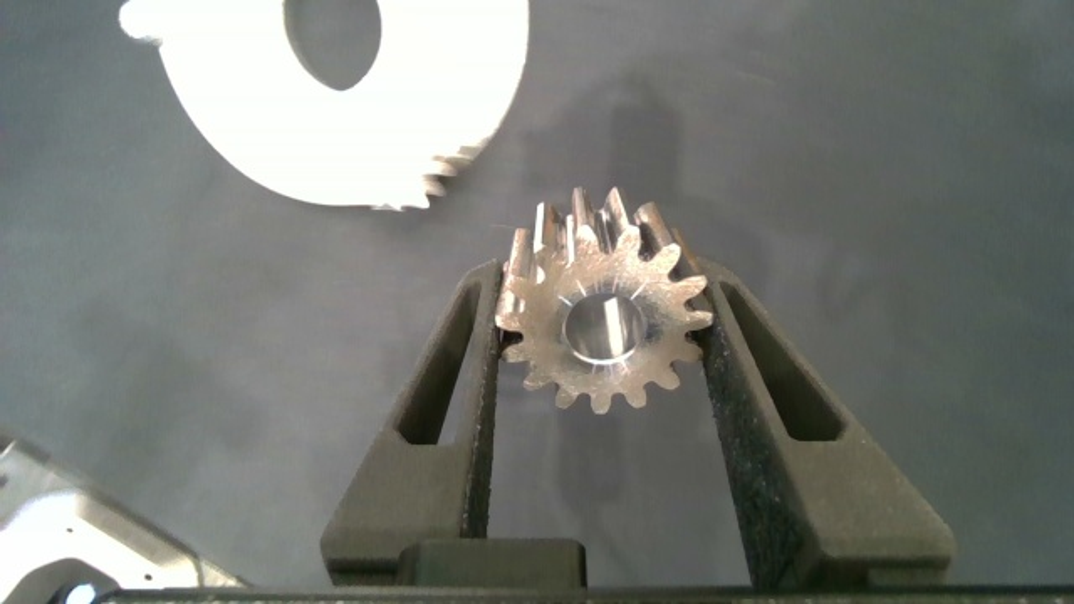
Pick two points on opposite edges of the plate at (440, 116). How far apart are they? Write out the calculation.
Real span ≈ 13.7 cm
Edges: (182, 104), (509, 104)
Span in the image = 509 − 182 = 327 px
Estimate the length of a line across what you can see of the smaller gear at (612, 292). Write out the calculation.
Real span ≈ 4.1 cm
Edges: (514, 362), (680, 245)
Span in the image = √((680 − 514)² + (362 − 245)²) = 203 px
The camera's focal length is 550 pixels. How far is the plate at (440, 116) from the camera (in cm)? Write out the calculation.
Distance from the camera = focal length × real span ÷ span in the image = 550 × 13.7 ÷ 327 = 23.0 cm
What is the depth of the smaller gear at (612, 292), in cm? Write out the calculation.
Distance from the camera = focal length × real span ÷ span in the image = 550 × 4.1 ÷ 203 = 11.1 cm
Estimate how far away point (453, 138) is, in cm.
21.3
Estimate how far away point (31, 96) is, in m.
0.24
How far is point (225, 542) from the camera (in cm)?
29.9
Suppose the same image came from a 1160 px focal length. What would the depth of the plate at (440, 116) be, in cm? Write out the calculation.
Distance from the camera = focal length × real span ÷ span in the image = 1160 × 13.7 ÷ 327 = 48.6 cm
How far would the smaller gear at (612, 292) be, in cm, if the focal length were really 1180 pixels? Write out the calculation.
Distance from the camera = focal length × real span ÷ span in the image = 1180 × 4.1 ÷ 203 = 23.8 cm
